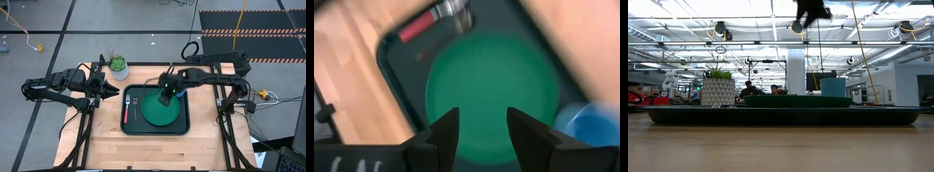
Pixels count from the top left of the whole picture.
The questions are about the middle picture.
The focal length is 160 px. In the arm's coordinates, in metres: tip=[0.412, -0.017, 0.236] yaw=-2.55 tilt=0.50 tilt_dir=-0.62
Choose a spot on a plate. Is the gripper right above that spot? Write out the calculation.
Plate: at (491, 91)
Spot straight below the gripper: (492, 105)
Gap right in the image ~ -0.002 m
Gap up in the image ~ 0.033 m
Image right, in the arm's axes = (cos(yaw), sin(yaw)) = (cos(-2.55), sin(-2.55)) = (-0.830, -0.558)
Image up, in the arm's axes = (-sin(yaw), cos(yaw)) = (0.558, -0.830)
Move = gap right * image right + gap up * image up = -0.002 * (-0.830, -0.558) + 0.033 * (0.558, -0.830) = (0.020, -0.026) m
Goal = tip + move = (0.412, -0.017) + (0.020, -0.026) = (0.432, -0.043) m
Distance to move = sqrt(0.020**2 + (-0.026)**2) = 0.033 m
Lined up (within 0.02 m)? 0.033 >= 0.02, so no
